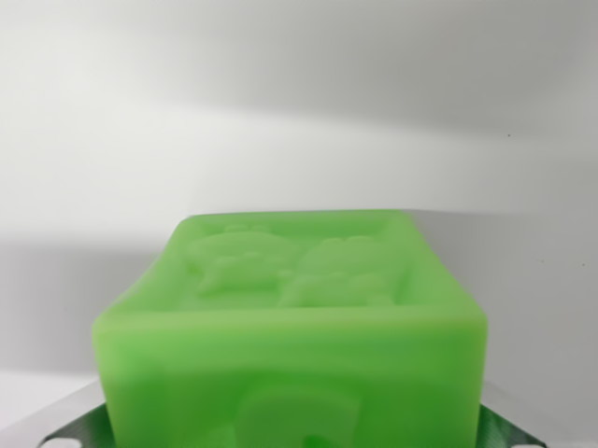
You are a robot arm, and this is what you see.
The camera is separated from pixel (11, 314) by 120 millimeters.
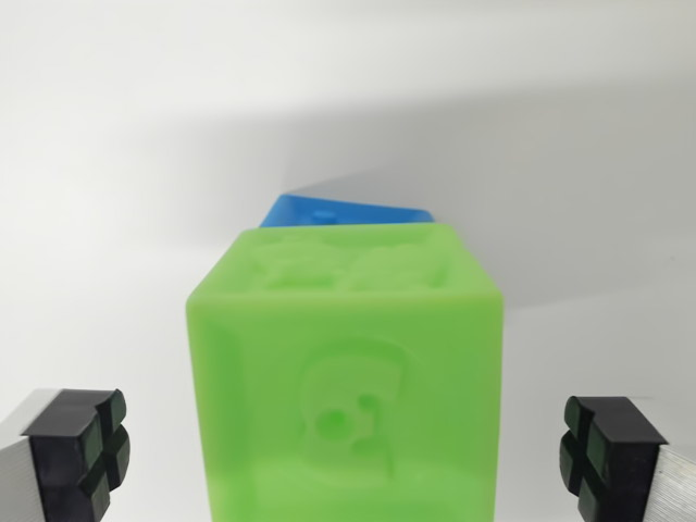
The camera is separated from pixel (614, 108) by 186 millimeters.
